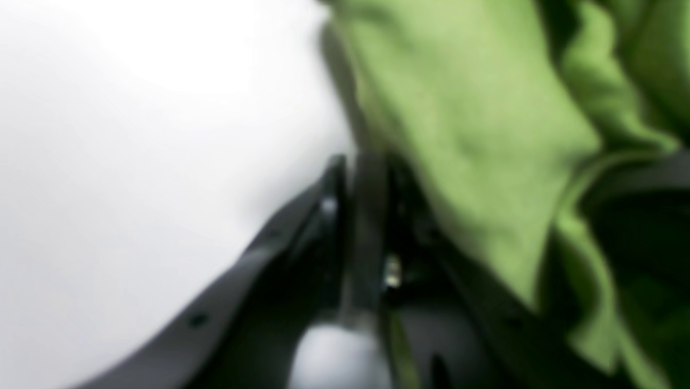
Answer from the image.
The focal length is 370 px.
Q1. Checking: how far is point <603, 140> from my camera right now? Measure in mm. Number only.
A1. 131

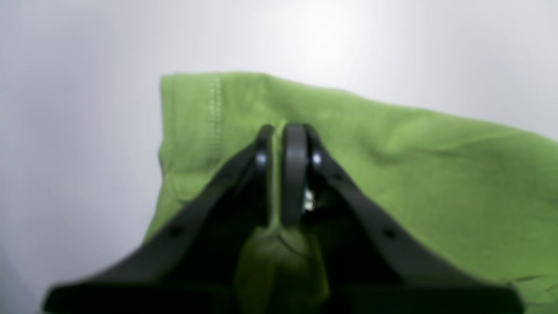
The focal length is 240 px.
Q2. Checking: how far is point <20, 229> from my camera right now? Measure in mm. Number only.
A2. 137

